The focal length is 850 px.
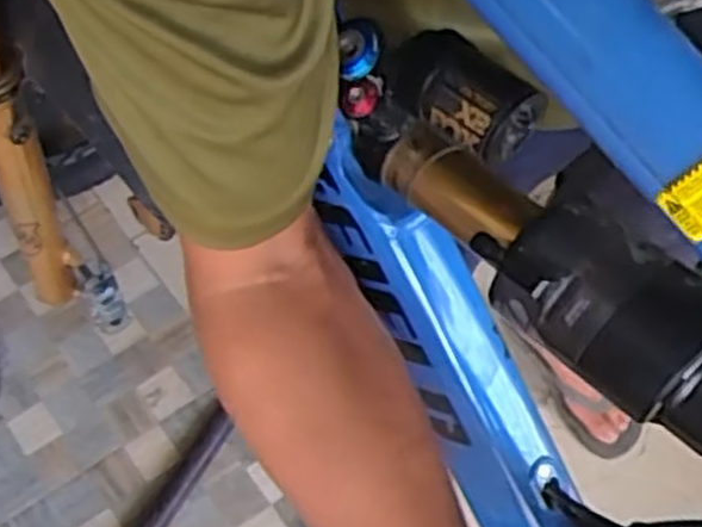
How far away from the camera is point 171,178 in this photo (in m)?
0.325

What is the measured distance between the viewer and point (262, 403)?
36.3 centimetres

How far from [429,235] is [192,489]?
0.852m

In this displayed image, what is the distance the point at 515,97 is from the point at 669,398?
0.122 metres

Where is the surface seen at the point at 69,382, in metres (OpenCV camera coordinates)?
(-0.435, 0.182, 1.257)

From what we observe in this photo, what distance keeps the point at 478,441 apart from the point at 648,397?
139mm

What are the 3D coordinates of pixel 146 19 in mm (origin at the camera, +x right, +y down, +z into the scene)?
(-63, -74, 261)

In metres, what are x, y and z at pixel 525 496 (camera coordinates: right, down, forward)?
(0.089, 0.123, 0.457)

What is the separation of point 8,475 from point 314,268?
0.958m

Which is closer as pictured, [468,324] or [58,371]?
[468,324]

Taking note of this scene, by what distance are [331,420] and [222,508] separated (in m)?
0.877

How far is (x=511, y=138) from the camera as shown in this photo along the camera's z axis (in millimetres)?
348

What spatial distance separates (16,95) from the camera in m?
0.621

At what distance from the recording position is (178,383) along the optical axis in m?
1.284

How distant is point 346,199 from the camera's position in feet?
1.373

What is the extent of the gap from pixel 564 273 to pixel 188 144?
0.486 ft

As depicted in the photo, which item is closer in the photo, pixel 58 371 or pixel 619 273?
pixel 619 273

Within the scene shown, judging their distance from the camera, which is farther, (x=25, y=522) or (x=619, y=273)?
(x=25, y=522)

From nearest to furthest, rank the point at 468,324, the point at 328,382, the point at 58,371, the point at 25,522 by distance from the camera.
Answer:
the point at 328,382
the point at 468,324
the point at 25,522
the point at 58,371

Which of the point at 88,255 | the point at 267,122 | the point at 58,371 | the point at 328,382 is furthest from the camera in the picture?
the point at 58,371

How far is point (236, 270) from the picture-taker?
1.222 feet

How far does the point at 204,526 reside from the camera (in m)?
1.154

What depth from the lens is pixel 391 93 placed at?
360mm
